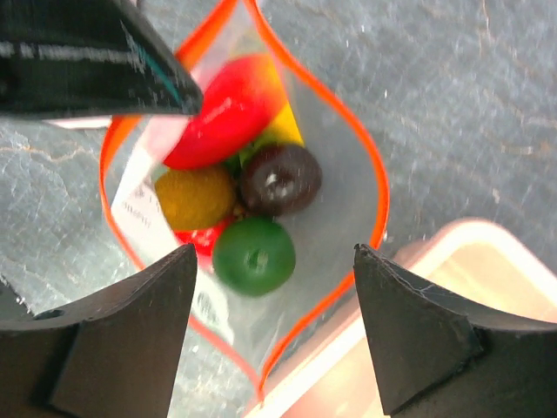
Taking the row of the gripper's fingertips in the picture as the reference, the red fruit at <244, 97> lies above it.
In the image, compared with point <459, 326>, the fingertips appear higher.
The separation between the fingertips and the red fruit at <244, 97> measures 5.0 inches.
